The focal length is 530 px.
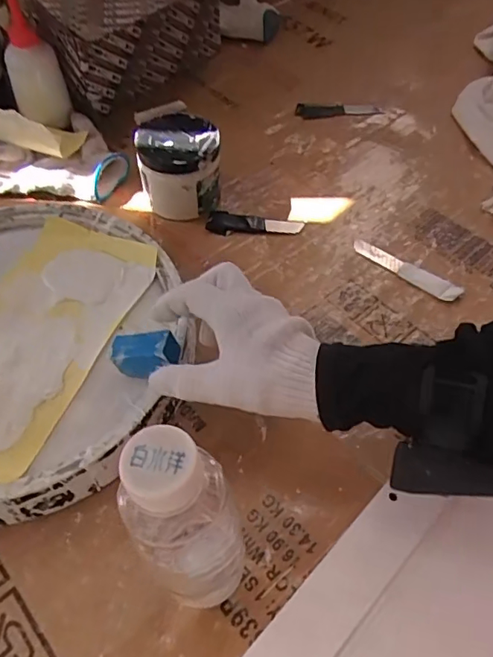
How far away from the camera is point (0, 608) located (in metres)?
0.343

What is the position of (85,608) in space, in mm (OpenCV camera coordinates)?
(-105, 183, 343)

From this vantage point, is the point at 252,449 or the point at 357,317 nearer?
the point at 252,449

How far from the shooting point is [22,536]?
36.9 centimetres

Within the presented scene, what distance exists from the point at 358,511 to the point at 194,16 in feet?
2.181

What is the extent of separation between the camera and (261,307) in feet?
1.213

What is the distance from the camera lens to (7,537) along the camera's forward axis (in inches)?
14.49

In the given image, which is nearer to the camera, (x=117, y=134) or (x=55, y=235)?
(x=55, y=235)

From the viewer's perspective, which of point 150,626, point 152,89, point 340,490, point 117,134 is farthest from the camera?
point 152,89

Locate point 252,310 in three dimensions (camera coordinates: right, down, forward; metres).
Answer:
(0.004, -0.012, 0.364)

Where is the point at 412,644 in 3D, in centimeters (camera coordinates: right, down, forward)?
(10.4, 19.9, 33.1)

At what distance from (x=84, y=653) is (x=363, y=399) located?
0.774ft

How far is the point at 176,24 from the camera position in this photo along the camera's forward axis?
69.4 centimetres

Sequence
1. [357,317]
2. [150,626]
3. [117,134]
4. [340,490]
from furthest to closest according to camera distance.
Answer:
[117,134]
[357,317]
[340,490]
[150,626]

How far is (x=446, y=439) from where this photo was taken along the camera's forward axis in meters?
0.318

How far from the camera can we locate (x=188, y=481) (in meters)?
0.207

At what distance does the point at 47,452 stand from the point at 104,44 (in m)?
0.497

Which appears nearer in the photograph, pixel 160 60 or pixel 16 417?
pixel 16 417

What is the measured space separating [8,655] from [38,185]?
44.8 cm

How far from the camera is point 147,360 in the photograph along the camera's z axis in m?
0.400

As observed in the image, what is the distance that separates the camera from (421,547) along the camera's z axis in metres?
0.351

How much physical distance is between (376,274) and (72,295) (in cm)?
28.9

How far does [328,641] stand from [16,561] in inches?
8.43
